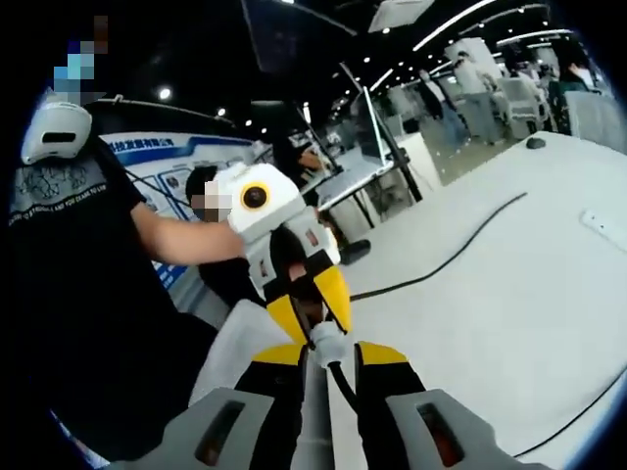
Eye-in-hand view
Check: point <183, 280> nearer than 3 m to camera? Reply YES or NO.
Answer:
YES.
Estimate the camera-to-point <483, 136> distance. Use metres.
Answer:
2.30
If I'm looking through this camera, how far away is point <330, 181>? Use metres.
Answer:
0.88
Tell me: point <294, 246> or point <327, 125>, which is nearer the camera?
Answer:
point <294, 246>
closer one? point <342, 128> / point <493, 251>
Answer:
point <493, 251>
